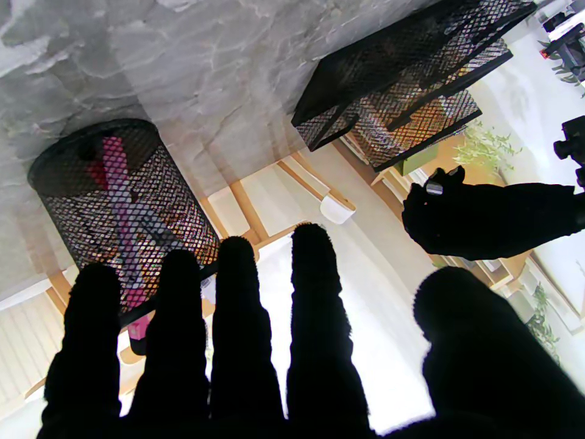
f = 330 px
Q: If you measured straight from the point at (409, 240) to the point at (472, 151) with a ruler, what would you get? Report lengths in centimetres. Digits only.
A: 26.3
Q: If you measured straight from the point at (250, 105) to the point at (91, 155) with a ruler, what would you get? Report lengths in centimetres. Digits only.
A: 13.1
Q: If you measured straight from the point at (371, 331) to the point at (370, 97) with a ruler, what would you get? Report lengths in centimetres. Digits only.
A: 30.4
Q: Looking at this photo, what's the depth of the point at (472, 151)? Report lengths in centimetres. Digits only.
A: 67.3
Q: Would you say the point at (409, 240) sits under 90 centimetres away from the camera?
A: yes
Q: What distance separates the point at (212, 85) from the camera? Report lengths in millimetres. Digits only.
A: 196
